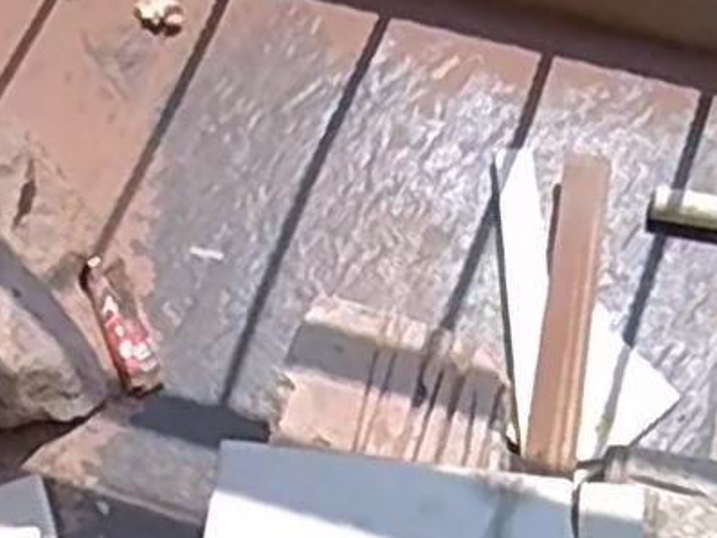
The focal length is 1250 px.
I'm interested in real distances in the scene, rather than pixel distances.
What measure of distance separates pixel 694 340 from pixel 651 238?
0.227 feet

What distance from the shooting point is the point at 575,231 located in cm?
74.5

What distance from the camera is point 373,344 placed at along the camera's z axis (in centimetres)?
66.7

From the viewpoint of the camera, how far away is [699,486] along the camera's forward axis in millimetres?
633

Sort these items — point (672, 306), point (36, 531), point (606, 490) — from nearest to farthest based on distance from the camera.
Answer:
point (606, 490) < point (36, 531) < point (672, 306)

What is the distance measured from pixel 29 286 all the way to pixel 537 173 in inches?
12.45

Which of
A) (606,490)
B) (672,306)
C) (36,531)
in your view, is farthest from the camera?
(672,306)

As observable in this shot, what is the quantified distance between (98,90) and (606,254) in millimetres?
345

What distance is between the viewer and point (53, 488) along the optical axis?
0.716 meters

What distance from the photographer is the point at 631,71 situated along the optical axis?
32.27 inches

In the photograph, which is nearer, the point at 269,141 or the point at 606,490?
the point at 606,490

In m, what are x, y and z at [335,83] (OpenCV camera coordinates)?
(-0.015, -0.121, 0.820)

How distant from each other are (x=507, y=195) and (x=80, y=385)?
28.3 cm

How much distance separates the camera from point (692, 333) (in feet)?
2.468

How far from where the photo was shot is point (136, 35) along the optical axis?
0.835 m

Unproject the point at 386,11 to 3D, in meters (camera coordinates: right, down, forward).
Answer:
(0.019, -0.172, 0.840)

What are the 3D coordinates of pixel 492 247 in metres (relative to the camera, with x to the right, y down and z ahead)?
(0.083, -0.013, 0.771)

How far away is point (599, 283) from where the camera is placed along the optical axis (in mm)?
754

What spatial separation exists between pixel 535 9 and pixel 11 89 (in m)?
0.351

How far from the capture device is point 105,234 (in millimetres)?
779

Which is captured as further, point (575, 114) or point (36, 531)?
point (575, 114)

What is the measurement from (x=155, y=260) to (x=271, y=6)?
0.198 metres

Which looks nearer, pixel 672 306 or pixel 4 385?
pixel 4 385
